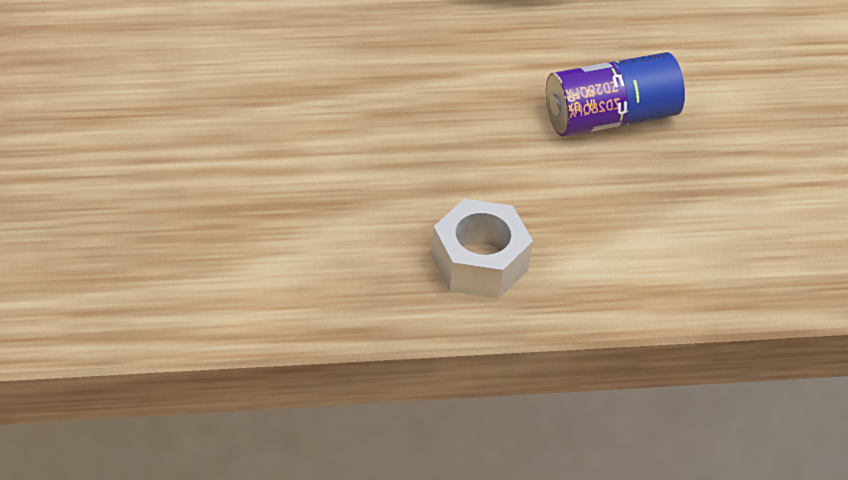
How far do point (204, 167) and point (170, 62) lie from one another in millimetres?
61

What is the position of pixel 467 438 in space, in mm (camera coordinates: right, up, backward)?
(32, -147, -1418)

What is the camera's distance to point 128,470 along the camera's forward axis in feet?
4.531

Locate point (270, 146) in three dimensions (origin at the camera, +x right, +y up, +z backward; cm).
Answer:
(-6.0, 3.7, -75.5)

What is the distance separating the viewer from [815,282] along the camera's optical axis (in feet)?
2.383

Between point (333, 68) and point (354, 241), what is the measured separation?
9.5 centimetres

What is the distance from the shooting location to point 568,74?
75.6 cm

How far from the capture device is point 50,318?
2.270 ft

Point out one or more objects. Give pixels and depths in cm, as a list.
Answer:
- nut (486, 230): 72.3 cm

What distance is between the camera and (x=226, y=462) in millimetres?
1391

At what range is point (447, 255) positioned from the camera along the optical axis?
0.703m

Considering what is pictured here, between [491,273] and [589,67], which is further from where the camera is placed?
[589,67]

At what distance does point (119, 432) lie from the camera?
140.2 cm

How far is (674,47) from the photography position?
80.8 centimetres

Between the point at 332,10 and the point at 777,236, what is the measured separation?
0.211 m

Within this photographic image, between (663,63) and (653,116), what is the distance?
0.021m

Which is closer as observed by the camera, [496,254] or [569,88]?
[496,254]
